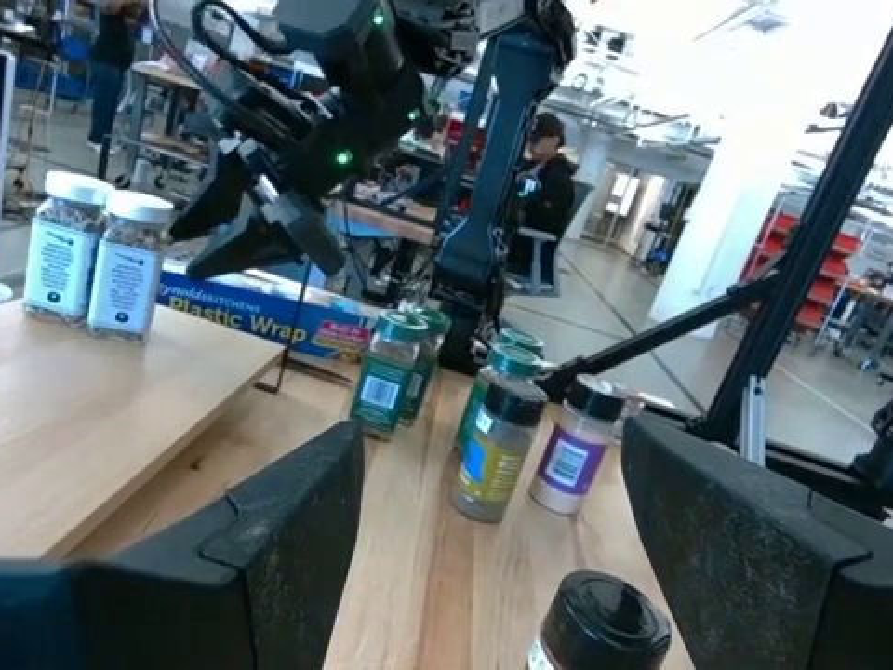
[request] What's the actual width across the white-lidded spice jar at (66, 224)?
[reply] roughly 0.046 m
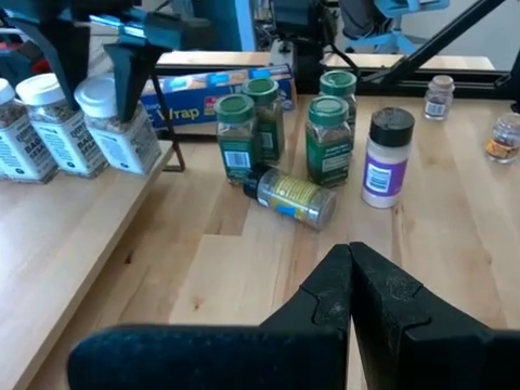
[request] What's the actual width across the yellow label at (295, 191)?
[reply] roughly 0.045 m
